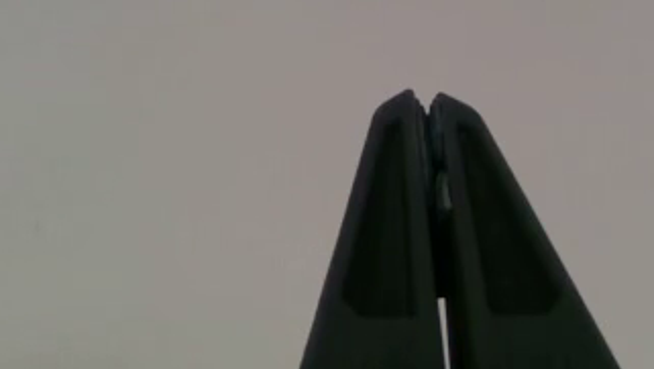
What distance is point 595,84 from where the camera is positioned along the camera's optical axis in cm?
47.2

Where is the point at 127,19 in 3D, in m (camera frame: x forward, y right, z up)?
(0.567, -0.168, 0.141)

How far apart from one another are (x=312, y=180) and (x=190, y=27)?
0.203 meters

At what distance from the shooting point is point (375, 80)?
0.488 m

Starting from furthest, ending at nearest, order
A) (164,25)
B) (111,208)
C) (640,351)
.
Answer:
1. (164,25)
2. (111,208)
3. (640,351)

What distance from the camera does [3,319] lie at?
1.266ft

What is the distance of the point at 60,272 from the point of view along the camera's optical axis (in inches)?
15.84

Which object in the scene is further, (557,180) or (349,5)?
(349,5)

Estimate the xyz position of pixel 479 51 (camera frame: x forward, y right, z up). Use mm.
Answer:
(505, 120, 104)

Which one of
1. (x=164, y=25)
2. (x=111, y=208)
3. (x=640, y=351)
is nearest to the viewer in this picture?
(x=640, y=351)

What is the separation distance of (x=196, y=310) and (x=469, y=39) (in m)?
0.295

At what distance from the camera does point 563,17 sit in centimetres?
52.8

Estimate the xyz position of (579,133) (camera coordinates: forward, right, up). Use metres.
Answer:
(0.440, 0.173, 0.035)

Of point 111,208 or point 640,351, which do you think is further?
point 111,208

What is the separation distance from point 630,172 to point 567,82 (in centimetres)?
9.3

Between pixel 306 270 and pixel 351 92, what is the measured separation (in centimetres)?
15.2

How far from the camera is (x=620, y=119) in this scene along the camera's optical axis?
446 mm

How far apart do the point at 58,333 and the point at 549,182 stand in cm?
29.9

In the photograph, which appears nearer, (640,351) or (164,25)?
(640,351)

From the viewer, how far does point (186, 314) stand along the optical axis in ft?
1.235

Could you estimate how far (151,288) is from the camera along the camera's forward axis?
1.279ft

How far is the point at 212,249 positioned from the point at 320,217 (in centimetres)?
6.7

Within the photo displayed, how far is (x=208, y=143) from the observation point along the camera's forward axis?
1.511 ft
